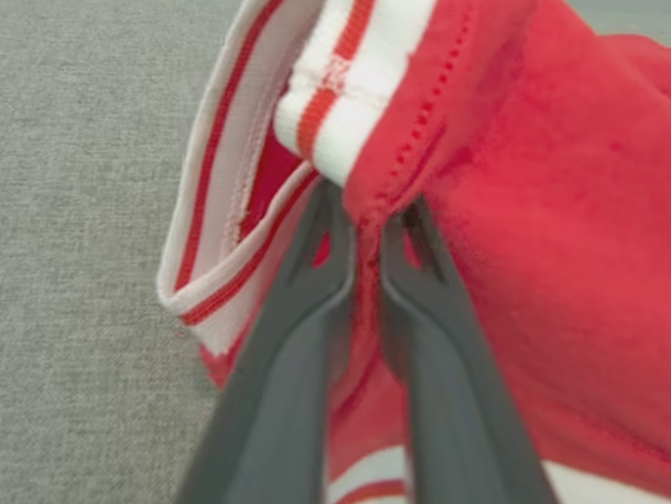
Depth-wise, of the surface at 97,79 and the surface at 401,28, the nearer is the surface at 401,28.
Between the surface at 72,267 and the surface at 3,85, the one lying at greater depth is the surface at 3,85.
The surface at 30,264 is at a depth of 16.9 centimeters.
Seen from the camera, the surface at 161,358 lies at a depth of 15.8 centimeters.
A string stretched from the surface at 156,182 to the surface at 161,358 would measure 5.8 centimeters.
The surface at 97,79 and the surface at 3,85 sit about 3.1 centimeters from each other.
